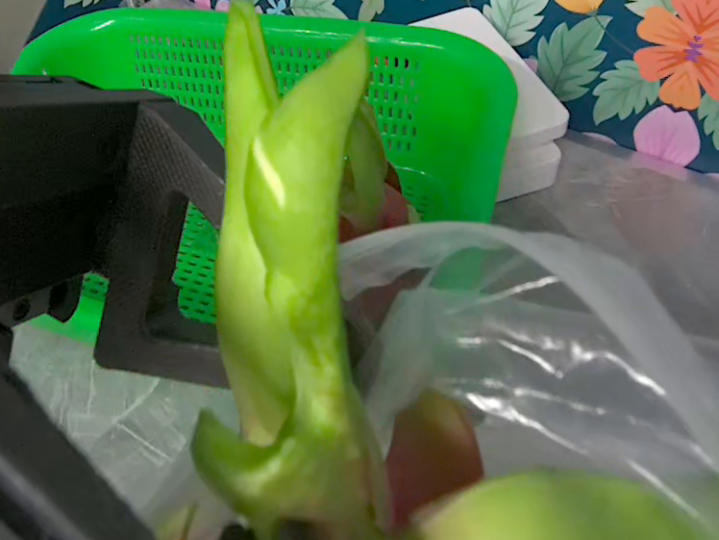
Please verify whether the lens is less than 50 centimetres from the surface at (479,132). Yes.
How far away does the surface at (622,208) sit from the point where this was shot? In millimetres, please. 467 millimetres.
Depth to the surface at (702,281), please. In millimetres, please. 430 millimetres.
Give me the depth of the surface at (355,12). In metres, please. 0.588 metres.
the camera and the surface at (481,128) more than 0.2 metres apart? Yes.
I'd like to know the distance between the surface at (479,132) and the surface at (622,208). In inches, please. 5.1 inches.
